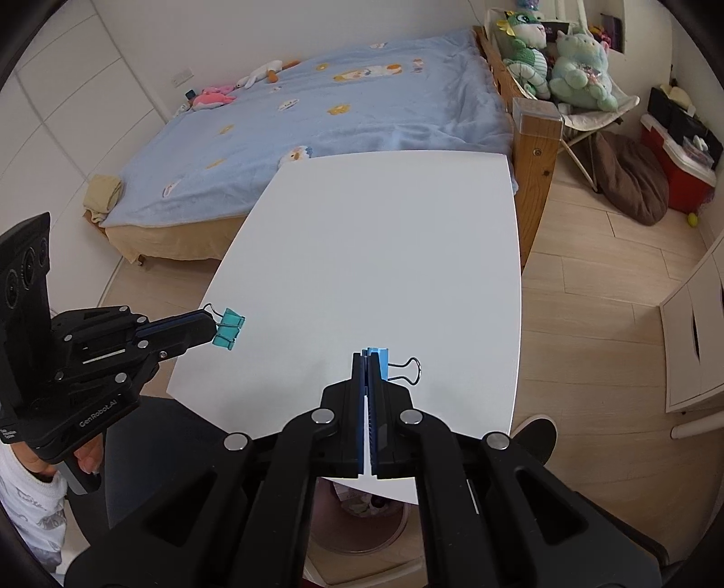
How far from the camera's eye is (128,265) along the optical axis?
4.661 ft

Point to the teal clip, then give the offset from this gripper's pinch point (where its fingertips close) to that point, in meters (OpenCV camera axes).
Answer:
(229,329), offset (-0.088, -0.013, 0.038)

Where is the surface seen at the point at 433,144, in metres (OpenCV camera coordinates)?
(0.112, -0.233, 0.382)

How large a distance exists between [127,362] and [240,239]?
10.60 inches

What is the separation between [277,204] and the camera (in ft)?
1.184

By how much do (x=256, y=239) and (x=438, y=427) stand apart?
32.3 centimetres

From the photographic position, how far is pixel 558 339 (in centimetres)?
59.9

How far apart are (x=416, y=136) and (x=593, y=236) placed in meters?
0.765

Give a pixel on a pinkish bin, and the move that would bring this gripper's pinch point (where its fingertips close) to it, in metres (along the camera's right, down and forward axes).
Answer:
(358, 520), offset (-0.010, 0.485, 0.351)

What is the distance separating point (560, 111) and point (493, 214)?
888 mm

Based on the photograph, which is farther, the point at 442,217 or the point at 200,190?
the point at 200,190

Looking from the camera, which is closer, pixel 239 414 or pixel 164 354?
pixel 164 354

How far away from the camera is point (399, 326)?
0.227 meters

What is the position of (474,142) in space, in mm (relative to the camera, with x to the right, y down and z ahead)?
(180, -242, 372)

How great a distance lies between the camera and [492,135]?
0.355 m

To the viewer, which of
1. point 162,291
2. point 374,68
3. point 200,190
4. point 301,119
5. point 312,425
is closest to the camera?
point 312,425

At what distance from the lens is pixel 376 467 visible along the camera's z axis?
6.7 cm

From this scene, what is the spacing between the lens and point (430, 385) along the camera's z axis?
197 mm

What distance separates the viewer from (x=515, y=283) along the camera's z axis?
21.6 cm

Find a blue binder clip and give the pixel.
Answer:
[383,360]
